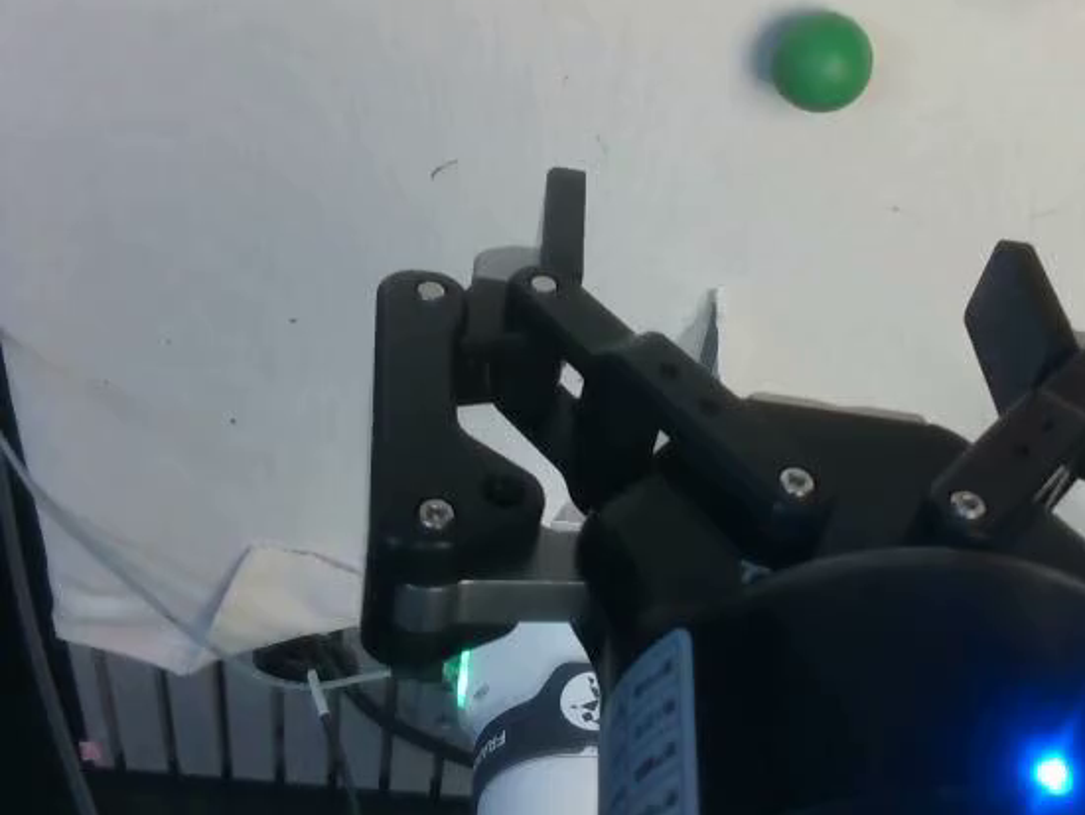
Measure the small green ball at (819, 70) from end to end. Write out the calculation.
Real size ≈ 4.0 cm
Endpoints: (807, 108), (838, 15)
Size in pixels = √((838 − 807)² + (108 − 15)²) = 98 px
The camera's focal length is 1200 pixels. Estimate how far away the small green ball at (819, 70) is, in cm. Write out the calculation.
Depth = focal length × real size / size in pixels = 1200 × 4.0 / 98 = 49.0 cm
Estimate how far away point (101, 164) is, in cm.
58.0
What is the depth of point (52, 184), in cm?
58.6
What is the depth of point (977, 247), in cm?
61.6
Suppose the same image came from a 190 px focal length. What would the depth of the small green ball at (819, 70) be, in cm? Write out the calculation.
Depth = focal length × real size / size in pixels = 190 × 4.0 / 98 = 7.8 cm
